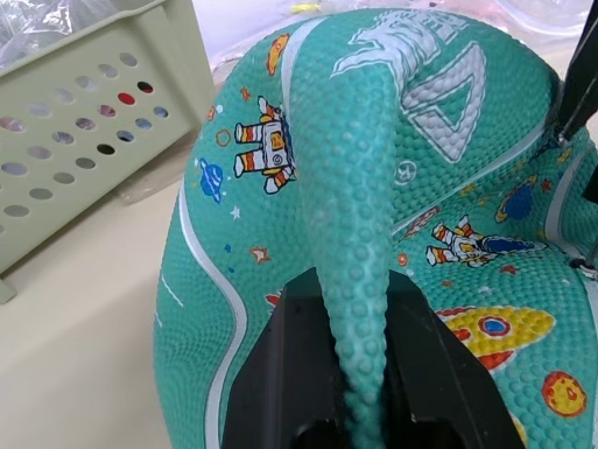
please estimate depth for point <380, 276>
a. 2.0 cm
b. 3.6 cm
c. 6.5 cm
c.
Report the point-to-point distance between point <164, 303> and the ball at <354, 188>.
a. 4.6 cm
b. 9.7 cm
b.
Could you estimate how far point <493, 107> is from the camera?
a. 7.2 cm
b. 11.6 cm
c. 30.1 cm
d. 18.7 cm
b.
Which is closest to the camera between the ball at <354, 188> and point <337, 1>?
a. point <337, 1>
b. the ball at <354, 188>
b.
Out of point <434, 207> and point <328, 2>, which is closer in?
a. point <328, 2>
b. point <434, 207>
b.
